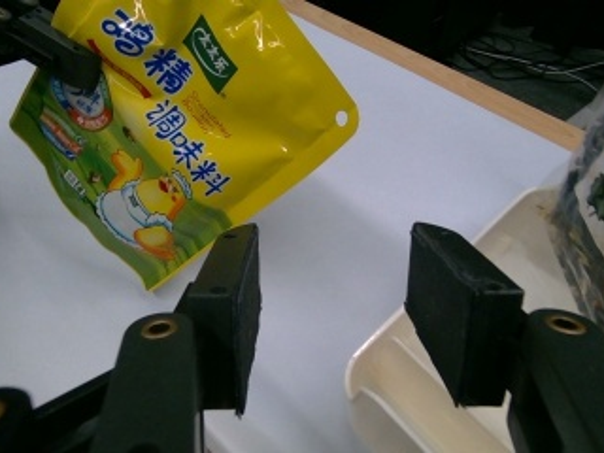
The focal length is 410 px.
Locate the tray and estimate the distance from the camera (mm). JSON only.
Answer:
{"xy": [391, 376], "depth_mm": 240}

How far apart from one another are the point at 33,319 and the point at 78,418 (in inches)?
10.83

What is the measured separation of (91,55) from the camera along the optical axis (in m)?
0.212

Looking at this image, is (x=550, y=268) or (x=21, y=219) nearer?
(x=550, y=268)

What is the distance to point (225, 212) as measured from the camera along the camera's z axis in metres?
0.237

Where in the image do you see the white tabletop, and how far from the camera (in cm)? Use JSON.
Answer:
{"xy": [21, 284], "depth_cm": 30.3}

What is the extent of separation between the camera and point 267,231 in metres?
0.338

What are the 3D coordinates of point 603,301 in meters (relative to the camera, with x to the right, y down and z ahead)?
(0.162, 0.040, 0.220)

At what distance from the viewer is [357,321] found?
0.288 metres

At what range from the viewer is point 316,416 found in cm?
24.9

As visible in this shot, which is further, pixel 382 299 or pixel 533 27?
pixel 533 27

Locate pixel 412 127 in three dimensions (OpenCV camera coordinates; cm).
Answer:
(11.5, -10.3, 42.6)

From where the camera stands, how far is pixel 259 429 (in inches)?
9.61

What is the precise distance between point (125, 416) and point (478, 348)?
0.191 ft

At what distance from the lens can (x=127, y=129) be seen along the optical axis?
0.230 metres

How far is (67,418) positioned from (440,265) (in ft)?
0.230

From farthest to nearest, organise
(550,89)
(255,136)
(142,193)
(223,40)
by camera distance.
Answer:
1. (550,89)
2. (142,193)
3. (255,136)
4. (223,40)

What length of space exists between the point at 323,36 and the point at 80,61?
0.400m

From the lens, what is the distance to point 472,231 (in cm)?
34.1
